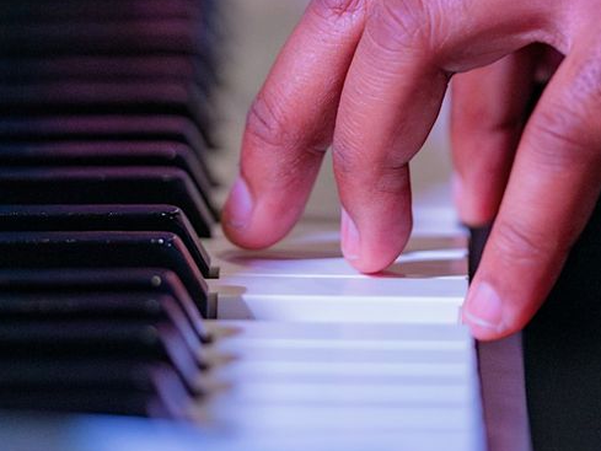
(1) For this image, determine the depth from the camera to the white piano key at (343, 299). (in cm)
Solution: About 53.1 cm.
